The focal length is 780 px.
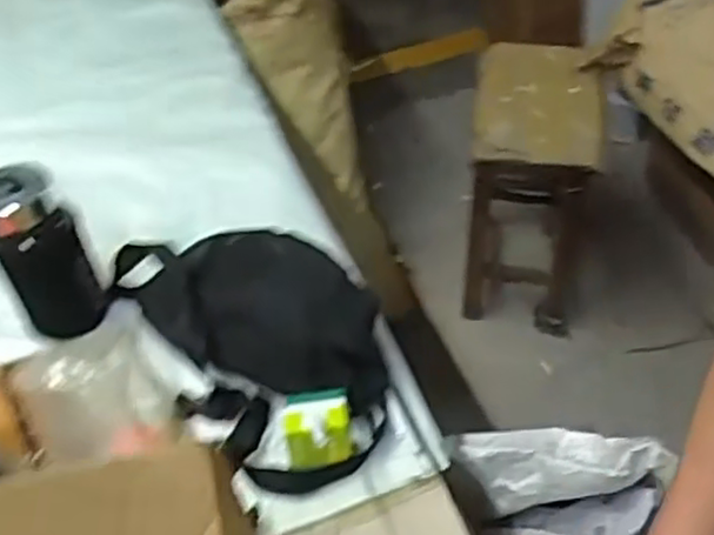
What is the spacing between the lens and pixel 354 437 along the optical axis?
72.2cm

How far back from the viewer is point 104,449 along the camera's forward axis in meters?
0.656

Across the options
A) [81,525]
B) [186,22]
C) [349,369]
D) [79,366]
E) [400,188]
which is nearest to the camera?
[81,525]

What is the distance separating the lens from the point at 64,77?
1218 mm

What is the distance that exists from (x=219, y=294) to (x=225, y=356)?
0.059 meters

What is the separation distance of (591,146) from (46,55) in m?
0.904

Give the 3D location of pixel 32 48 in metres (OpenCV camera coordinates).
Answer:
(-0.493, -0.337, 1.226)

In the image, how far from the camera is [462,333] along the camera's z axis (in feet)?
5.694

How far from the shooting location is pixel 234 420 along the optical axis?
2.388 feet

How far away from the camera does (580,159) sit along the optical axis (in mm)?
1335

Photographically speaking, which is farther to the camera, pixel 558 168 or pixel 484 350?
pixel 484 350

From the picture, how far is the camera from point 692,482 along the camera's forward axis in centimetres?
45.2

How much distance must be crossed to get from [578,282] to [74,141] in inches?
46.13

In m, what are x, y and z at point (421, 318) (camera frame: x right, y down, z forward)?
(0.150, 0.112, 1.753)

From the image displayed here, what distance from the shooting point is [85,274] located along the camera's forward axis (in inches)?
31.74

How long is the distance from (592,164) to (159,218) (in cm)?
75.6

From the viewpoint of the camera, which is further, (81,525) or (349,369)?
(349,369)

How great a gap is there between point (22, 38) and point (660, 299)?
4.581 feet

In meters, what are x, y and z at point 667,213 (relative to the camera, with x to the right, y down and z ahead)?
(0.763, -0.133, 1.845)

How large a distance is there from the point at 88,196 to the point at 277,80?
0.573 meters

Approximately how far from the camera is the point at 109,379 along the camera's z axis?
2.091 feet

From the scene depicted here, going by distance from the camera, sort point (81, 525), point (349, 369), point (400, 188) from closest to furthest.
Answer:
point (81, 525) < point (349, 369) < point (400, 188)

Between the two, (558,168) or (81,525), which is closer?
(81,525)
